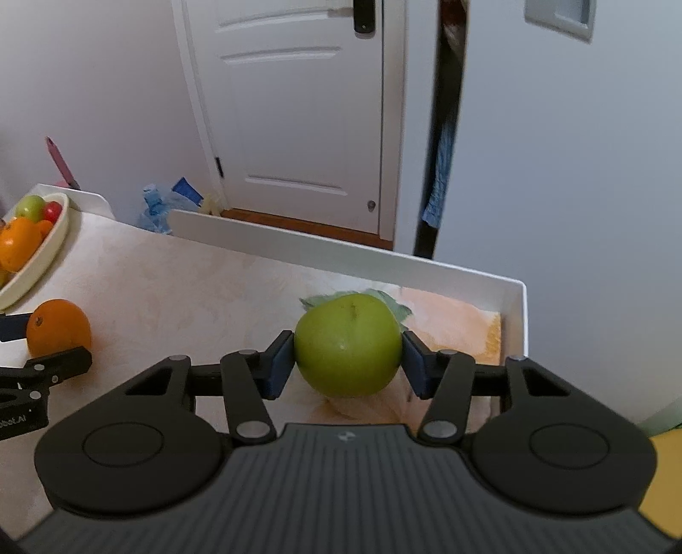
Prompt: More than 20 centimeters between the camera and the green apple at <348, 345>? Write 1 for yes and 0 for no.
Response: 0

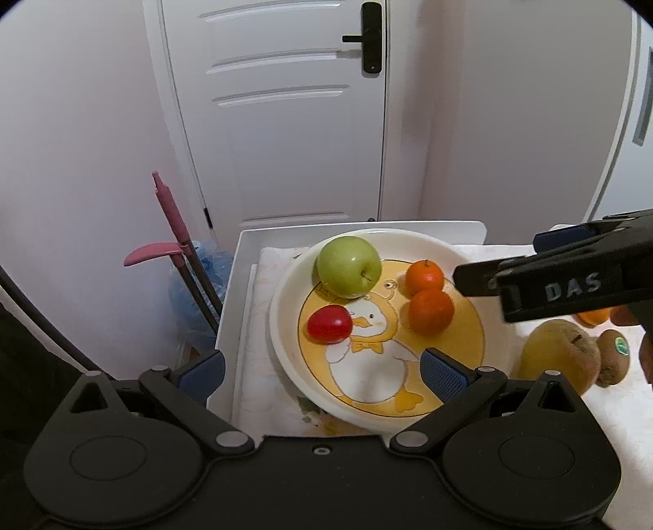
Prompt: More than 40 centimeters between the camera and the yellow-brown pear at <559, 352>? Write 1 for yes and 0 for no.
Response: 0

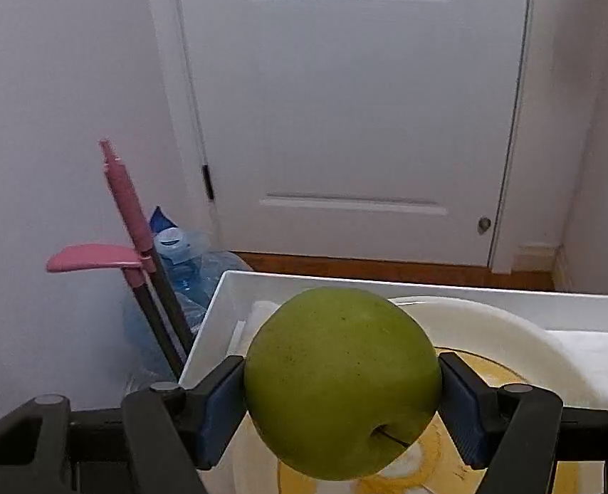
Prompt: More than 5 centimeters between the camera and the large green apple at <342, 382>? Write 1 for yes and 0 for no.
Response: 1

